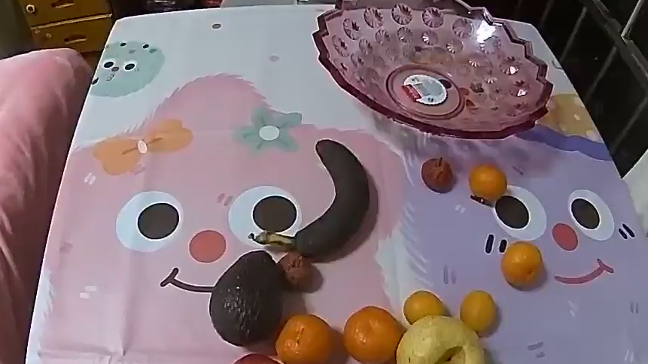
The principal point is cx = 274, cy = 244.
What is the position of the dark avocado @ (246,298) in centimeters, measured from the camera along the axes x right, y down, z forward?
(-2.2, 3.6, 34.5)
